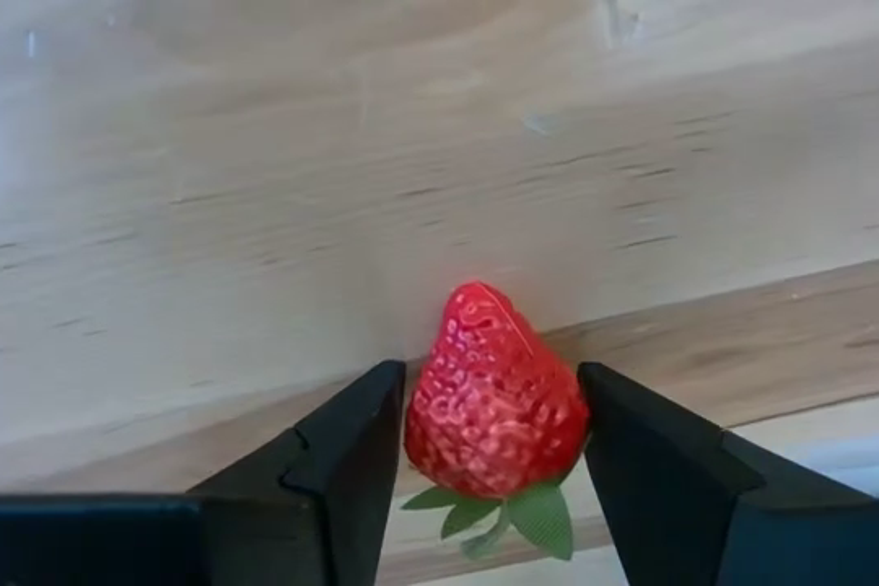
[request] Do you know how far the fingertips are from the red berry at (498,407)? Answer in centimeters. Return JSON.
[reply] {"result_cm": 2.7}
